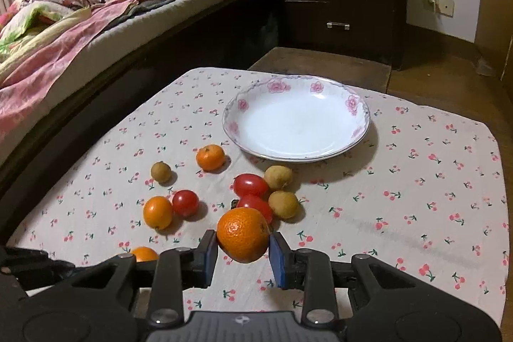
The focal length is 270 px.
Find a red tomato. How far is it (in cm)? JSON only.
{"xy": [185, 201], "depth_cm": 26.5}
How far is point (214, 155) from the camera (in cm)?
30.8
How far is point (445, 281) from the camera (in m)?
0.175
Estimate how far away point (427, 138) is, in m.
0.289
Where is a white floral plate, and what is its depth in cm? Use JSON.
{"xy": [297, 118], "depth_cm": 35.0}
